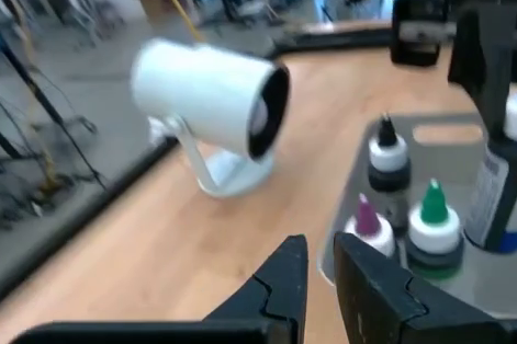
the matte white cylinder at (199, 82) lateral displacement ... left by 9.6 centimetres
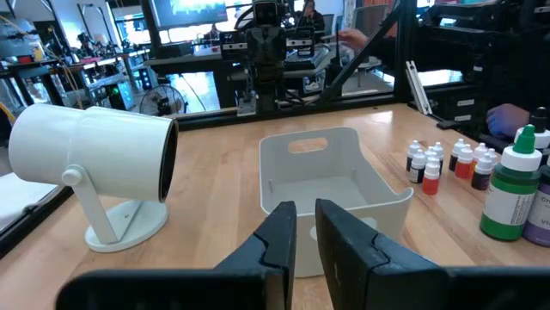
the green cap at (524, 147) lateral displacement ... right by 21.0 centimetres
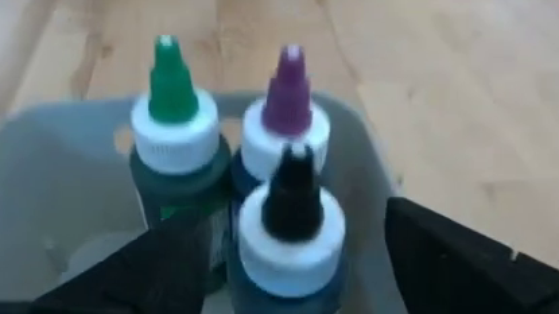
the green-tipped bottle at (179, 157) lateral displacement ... left by 3.4 centimetres
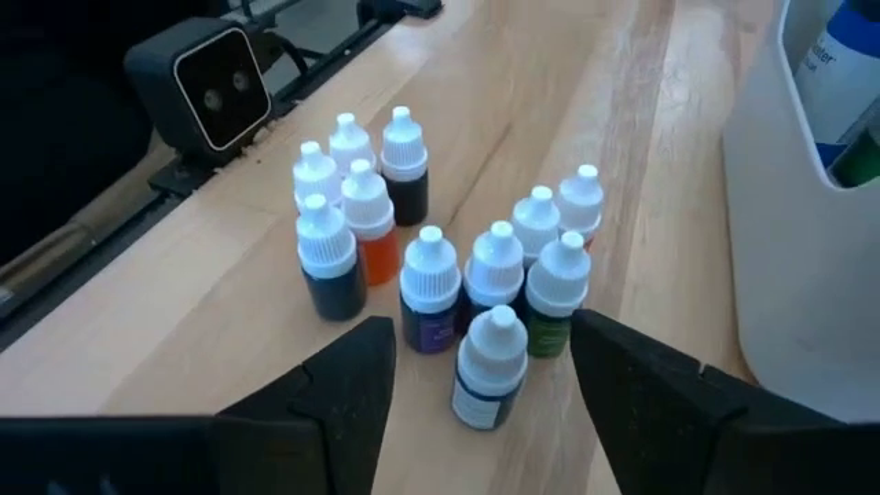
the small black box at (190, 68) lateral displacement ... left by 11.2 centimetres
